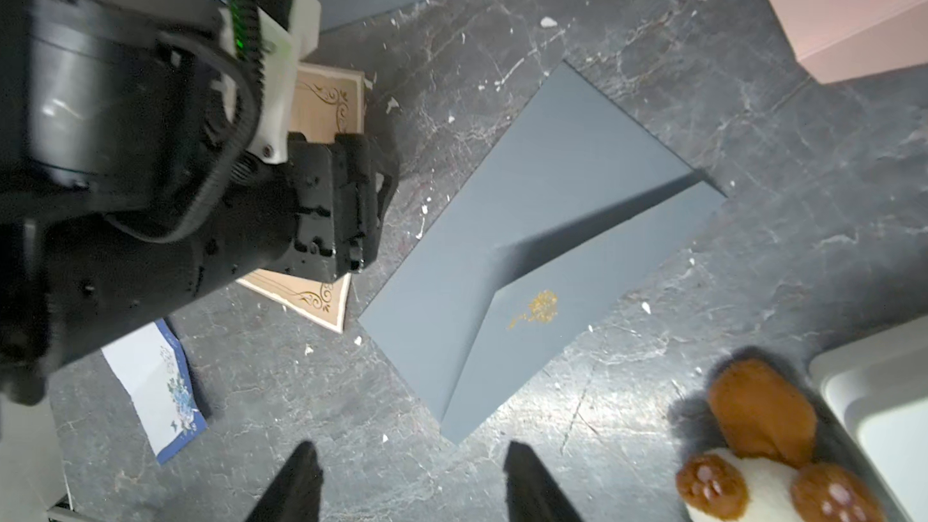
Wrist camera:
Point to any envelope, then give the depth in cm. [545, 231], 26.0 cm
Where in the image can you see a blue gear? There isn't a blue gear in this view.
